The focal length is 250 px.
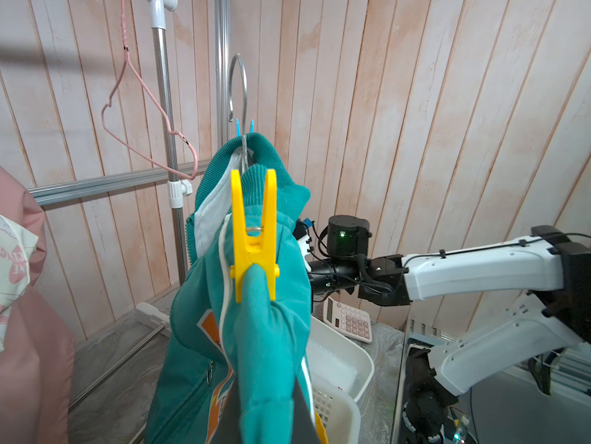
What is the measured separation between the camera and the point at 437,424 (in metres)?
0.491

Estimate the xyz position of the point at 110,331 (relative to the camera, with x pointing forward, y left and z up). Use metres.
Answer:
(0.610, 0.496, -0.275)

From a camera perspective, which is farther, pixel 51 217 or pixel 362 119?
pixel 362 119

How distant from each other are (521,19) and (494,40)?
0.145 ft

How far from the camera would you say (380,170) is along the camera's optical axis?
0.747 m

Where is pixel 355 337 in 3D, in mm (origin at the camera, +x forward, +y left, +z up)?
(701, -162, -299)

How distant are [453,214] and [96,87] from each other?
0.935 m

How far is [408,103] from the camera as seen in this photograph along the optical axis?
677 millimetres

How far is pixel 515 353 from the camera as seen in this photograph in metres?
0.412

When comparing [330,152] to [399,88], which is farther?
[330,152]

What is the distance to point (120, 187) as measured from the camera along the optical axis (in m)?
0.587

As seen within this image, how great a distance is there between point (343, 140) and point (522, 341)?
569mm

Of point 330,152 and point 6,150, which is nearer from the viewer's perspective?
point 6,150

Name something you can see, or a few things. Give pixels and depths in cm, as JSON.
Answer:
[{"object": "yellow clothespin", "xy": [253, 242], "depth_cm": 10.0}]

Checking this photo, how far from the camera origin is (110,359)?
539 mm

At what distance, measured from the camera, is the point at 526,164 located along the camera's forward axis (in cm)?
62.0

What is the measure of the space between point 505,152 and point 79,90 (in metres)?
0.974

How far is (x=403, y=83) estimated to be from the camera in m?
0.670
